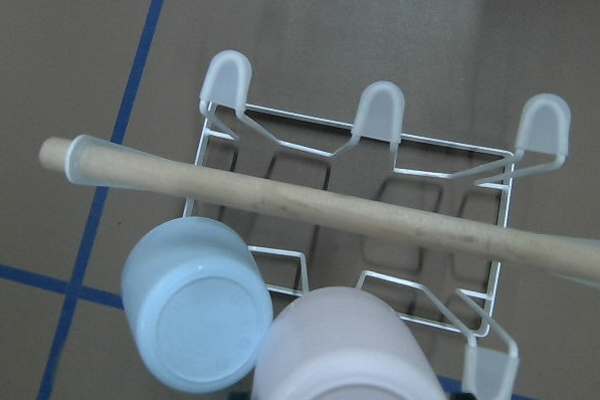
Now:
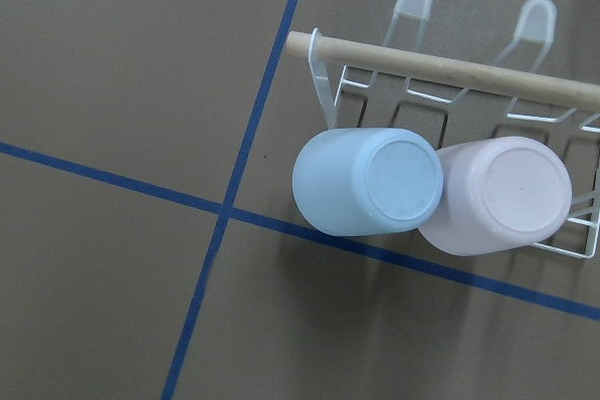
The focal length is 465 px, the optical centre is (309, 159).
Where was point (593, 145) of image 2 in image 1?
[492, 201]
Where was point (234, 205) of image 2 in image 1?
[84, 283]
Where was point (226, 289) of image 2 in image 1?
[77, 384]
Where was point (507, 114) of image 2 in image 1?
[394, 168]
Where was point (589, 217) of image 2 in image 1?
[486, 285]
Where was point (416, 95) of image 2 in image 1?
[292, 147]
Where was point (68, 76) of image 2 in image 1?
out of view
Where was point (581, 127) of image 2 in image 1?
[477, 183]
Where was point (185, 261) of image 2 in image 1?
[28, 352]
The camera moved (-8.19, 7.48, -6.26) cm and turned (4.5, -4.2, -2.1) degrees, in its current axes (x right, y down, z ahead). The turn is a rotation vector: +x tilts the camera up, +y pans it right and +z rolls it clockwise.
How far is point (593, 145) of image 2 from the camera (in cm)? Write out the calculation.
In image 1: (492, 201)
Lens distortion: small
Corrected for the turn = (492, 201) rotated by (-4.5, 4.2, 2.1) degrees = (532, 248)
Parallax in y = 248 - 145 = 103 px
Pixels from centre = 248 - 159 = 89 px
Depth = (focal length * move down - pixels from centre * move ahead) / parallax = (465 * 7.48 - 89 * (-6.26)) / 103 = (3478.2 - (-557.14)) / 103 = 4035.34 / 103 = 39.2 cm
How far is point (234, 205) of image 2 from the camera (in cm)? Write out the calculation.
In image 1: (84, 283)
Lens distortion: small
Corrected for the turn = (84, 283) rotated by (-4.5, 4.2, 2.1) degrees = (115, 311)
Parallax in x = 115 - 234 = -119 px
Pixels from centre = 115 - 309 = -194 px
Depth = (focal length * move right - pixels from centre * move ahead) / parallax = (465 * (-8.19) - (-194) * (-6.26)) / (-119) = (-3808.35 - 1214.44) / (-119) = -5022.79 / (-119) = 42.2 cm
